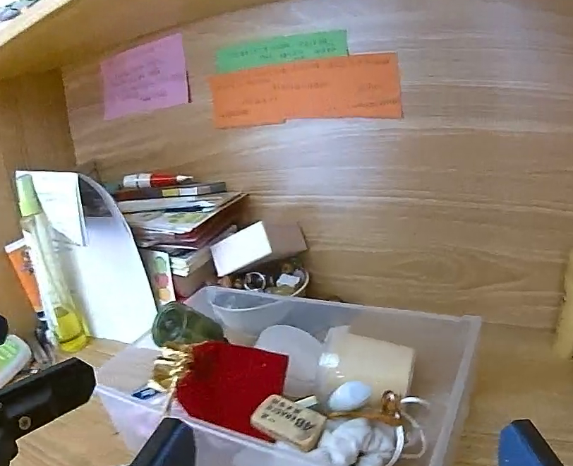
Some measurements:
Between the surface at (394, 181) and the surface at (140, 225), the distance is 25.3 centimetres.
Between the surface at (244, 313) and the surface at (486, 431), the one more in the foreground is the surface at (486, 431).
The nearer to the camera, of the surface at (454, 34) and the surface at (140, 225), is the surface at (454, 34).
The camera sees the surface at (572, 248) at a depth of 34.8 centimetres.
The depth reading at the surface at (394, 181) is 41.3 centimetres.
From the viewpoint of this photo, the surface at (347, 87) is 40.2 centimetres away.
